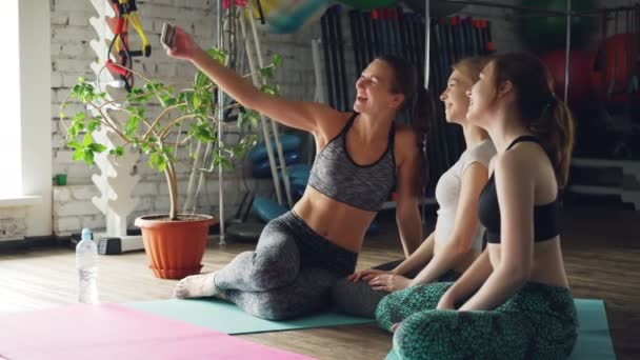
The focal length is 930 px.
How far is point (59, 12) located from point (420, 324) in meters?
3.51

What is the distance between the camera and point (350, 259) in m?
3.25

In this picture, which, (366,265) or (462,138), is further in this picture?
(462,138)

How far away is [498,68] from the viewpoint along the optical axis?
7.61ft

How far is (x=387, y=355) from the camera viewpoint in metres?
2.68

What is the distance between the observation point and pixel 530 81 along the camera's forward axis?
2305 millimetres

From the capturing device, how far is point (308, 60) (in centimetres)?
631

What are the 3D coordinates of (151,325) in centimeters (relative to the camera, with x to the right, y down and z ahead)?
(-55, 47, 301)

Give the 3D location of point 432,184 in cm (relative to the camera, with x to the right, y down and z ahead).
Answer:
(82, 3, 679)

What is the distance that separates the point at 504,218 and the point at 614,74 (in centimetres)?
523

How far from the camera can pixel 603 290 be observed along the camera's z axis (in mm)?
3869

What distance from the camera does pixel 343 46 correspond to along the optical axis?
21.0ft

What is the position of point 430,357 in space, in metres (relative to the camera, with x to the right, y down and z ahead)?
(0.26, 0.42, 2.21)

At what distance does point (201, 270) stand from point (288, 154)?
5.57ft

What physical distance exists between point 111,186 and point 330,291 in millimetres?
1975

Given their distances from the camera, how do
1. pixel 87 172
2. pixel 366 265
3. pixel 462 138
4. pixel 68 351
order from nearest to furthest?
pixel 68 351 → pixel 366 265 → pixel 87 172 → pixel 462 138

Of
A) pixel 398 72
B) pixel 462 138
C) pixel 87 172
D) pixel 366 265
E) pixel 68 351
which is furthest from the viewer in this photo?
pixel 462 138

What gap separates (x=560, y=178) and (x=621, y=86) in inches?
198

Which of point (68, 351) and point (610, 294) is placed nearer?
point (68, 351)

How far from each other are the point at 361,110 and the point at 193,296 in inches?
37.6

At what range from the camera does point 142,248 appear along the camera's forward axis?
4914 mm

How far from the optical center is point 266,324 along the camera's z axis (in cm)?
307

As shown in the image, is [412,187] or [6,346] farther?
[412,187]
